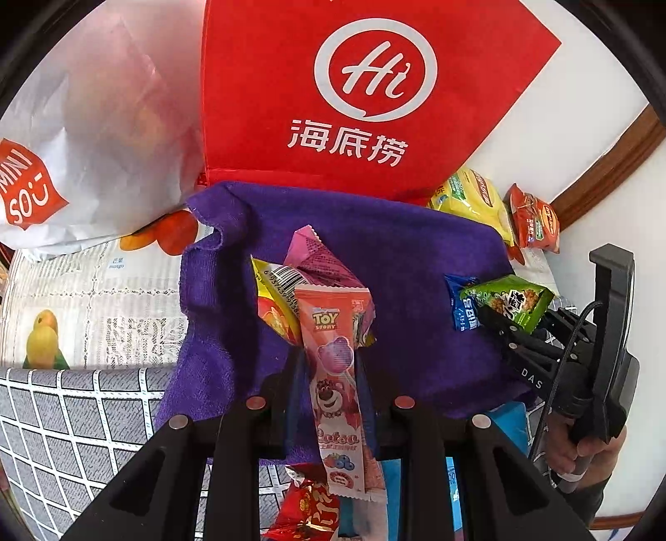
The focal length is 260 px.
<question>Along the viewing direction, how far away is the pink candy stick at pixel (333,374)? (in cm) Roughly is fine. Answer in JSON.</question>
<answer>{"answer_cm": 11}</answer>
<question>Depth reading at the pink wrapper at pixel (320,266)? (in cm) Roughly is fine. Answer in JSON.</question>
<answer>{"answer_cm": 15}</answer>
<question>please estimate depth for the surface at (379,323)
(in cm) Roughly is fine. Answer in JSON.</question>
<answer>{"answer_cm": 21}</answer>
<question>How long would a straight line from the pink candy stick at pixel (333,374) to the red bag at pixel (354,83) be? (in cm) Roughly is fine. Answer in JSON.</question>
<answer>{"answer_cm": 18}</answer>
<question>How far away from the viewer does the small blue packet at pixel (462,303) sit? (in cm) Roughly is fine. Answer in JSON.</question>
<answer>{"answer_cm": 24}</answer>
